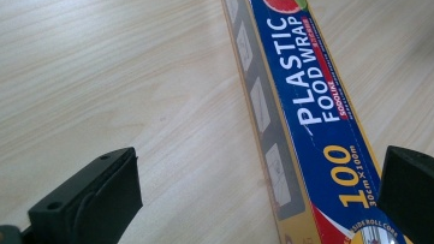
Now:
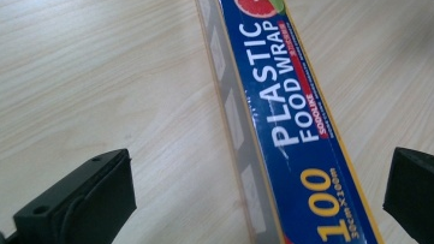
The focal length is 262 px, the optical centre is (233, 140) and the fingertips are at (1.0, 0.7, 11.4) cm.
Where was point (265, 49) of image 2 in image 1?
[290, 41]
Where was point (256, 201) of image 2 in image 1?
[281, 175]
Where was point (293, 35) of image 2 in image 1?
[315, 29]
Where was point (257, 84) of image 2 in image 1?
[284, 71]
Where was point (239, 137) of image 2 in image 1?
[265, 119]
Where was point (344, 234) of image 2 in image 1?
[363, 202]
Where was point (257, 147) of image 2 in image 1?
[285, 124]
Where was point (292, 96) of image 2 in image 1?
[315, 82]
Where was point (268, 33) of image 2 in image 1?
[293, 27]
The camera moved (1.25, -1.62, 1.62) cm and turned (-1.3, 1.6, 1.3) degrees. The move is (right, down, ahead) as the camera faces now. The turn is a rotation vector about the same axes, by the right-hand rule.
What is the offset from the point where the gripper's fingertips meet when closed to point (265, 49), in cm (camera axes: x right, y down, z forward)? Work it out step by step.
In image 1: (290, 41)
Lens distortion: small
Corrected for the turn = (290, 41) rotated by (1.3, -1.6, -1.3) degrees = (281, 34)
Shift in x = 281 - 265 = 16 px
Pixels from centre = 281 - 233 = 48 px
Depth = (focal length * move right - pixels from centre * move ahead) / shift = (262 * 1.25 - 48 * 1.62) / 16 = (327.5 - 77.76) / 16 = 249.74 / 16 = 15.6 cm
Right of the camera = (x - centre x) * depth / focal length = (265 - 233) * 15.6 / 262 = 1.9 cm
Down from the camera = (y - centre y) * depth / focal length = (49 - 140) * 15.6 / 262 = -5.4 cm
From the fingertips = (right, down, depth) - fingertips = (1.9, -5.4, 15.6) - (1.0, 0.7, 11.4) = (0.9, -6.1, 4.2) cm
Between the fingers? no
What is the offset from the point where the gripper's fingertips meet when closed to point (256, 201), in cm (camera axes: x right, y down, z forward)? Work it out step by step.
In image 1: (281, 175)
Lens distortion: small
Corrected for the turn = (281, 175) rotated by (1.3, -1.6, -1.3) degrees = (274, 168)
Shift in y = 168 - 201 = -33 px
Pixels from centre = 168 - 140 = 28 px
Depth = (focal length * move down - pixels from centre * move ahead) / shift = (262 * (-1.62) - 28 * 1.62) / (-33) = (-424.44 - 45.36) / (-33) = -469.8 / (-33) = 14.2 cm
Right of the camera = (x - centre x) * depth / focal length = (256 - 233) * 14.2 / 262 = 1.2 cm
Down from the camera = (y - centre y) * depth / focal length = (201 - 140) * 14.2 / 262 = 3.3 cm
From the fingertips = (right, down, depth) - fingertips = (1.2, 3.3, 14.2) - (1.0, 0.7, 11.4) = (0.2, 2.6, 2.8) cm
Between the fingers? no
